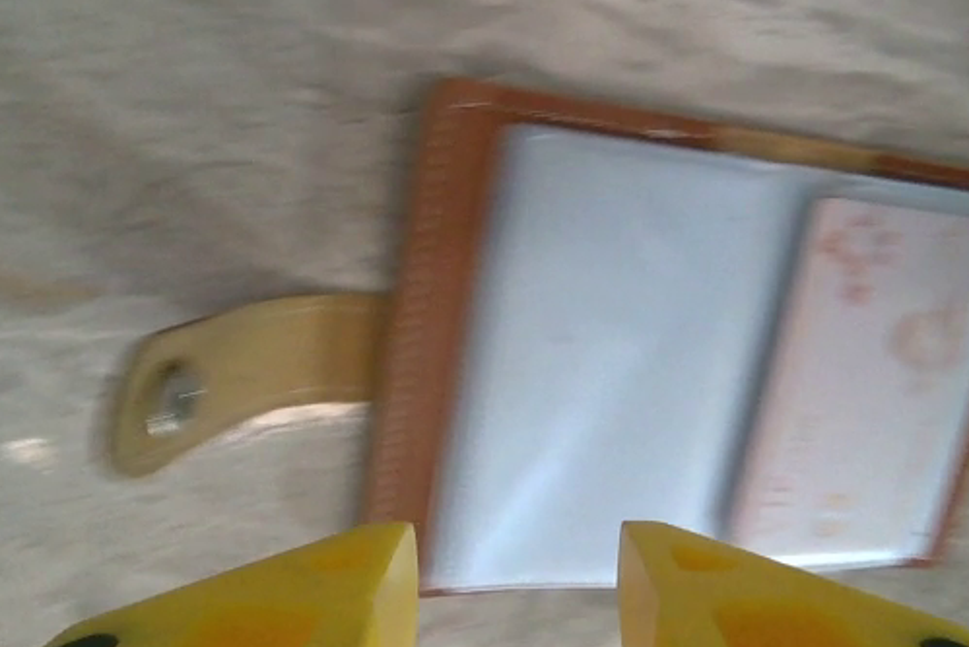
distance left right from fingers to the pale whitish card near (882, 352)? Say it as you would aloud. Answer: right: eight centimetres
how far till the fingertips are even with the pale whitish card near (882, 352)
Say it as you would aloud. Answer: eight centimetres
